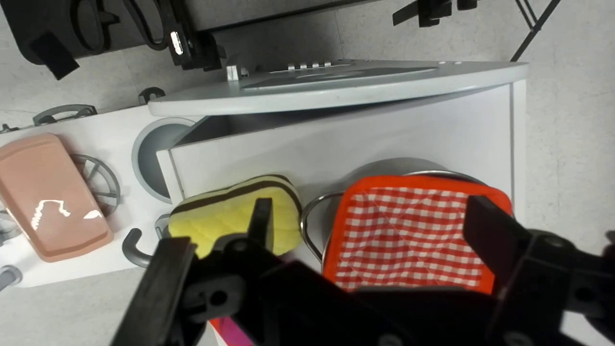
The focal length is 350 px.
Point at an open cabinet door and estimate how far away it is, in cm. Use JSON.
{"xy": [346, 95], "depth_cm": 18.8}
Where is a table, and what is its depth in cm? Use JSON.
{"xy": [336, 149], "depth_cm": 24.9}
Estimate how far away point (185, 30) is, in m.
0.314
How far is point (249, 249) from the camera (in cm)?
10.7
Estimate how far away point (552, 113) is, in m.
1.087
